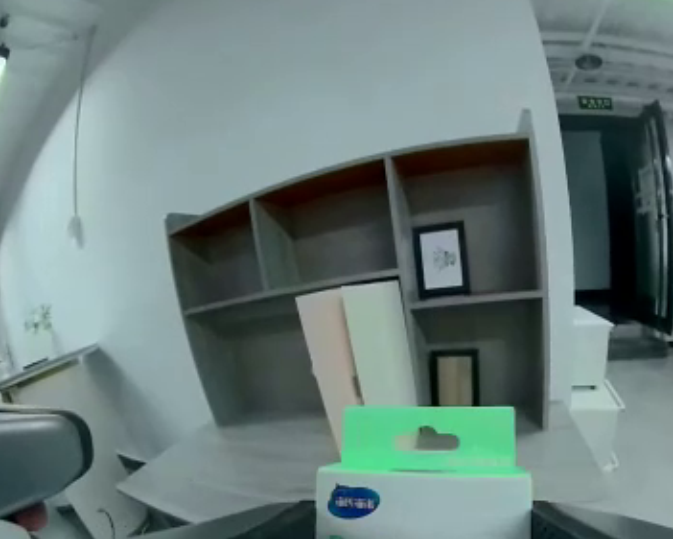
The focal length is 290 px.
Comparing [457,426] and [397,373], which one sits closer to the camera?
[457,426]

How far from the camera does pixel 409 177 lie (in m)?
0.632

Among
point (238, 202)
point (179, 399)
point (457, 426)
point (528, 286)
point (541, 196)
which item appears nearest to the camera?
point (457, 426)

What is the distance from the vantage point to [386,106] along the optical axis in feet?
2.159

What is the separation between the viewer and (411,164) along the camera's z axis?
22.38 inches

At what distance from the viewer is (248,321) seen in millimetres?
850

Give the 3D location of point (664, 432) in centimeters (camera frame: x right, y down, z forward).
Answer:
(179.9, 79.2, 76.1)

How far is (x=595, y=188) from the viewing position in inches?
97.81

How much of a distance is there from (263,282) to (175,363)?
0.619 meters

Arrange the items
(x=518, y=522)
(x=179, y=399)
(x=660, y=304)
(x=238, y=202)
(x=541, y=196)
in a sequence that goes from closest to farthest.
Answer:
(x=518, y=522)
(x=541, y=196)
(x=238, y=202)
(x=179, y=399)
(x=660, y=304)

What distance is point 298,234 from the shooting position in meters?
0.767

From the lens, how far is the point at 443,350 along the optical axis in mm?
610

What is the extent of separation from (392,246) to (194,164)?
665 mm

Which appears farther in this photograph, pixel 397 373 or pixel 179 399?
pixel 179 399

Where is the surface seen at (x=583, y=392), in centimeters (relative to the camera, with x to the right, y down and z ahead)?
(88.8, 40.4, 73.1)

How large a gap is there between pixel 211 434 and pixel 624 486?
1.646 m

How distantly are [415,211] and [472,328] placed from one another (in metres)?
0.289

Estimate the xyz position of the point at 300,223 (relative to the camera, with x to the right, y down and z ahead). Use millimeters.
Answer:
(-90, -113, 764)

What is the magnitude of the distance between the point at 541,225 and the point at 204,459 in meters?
0.878

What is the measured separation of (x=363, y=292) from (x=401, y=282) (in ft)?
0.423

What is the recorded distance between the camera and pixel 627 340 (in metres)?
1.900

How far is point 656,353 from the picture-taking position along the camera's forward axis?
1.676 m

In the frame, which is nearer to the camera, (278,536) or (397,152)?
(278,536)
